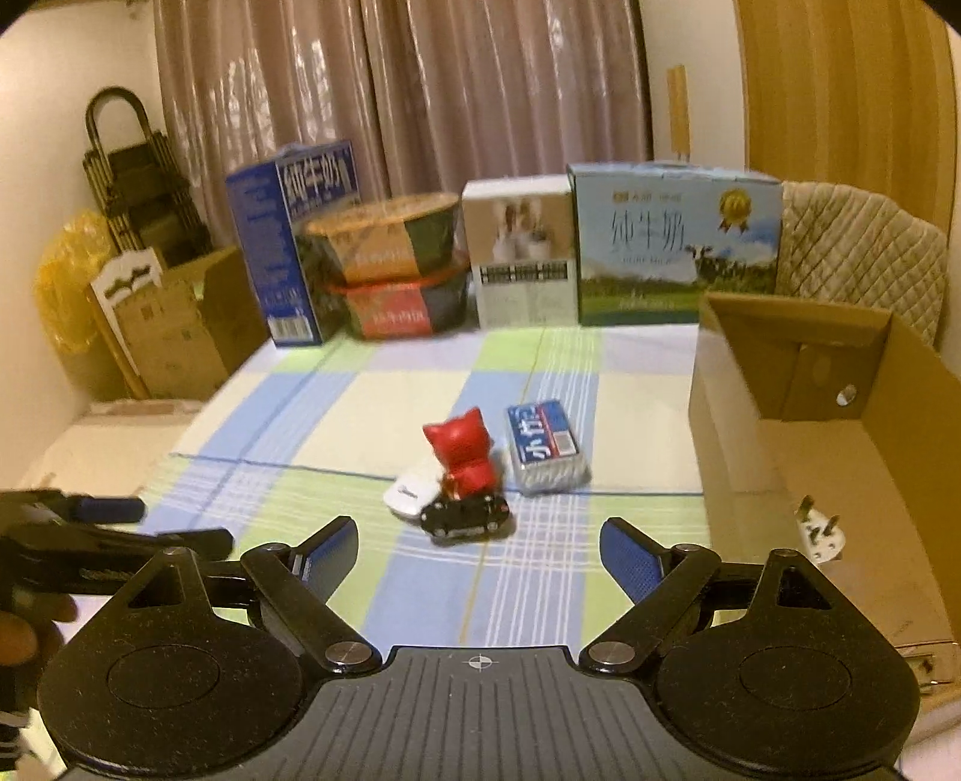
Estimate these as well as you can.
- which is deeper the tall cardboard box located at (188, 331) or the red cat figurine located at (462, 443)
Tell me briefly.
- That's the tall cardboard box.
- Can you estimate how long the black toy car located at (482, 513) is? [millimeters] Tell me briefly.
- My estimate is 65 millimeters.
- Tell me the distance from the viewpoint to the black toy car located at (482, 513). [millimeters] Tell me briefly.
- 321 millimeters or so.
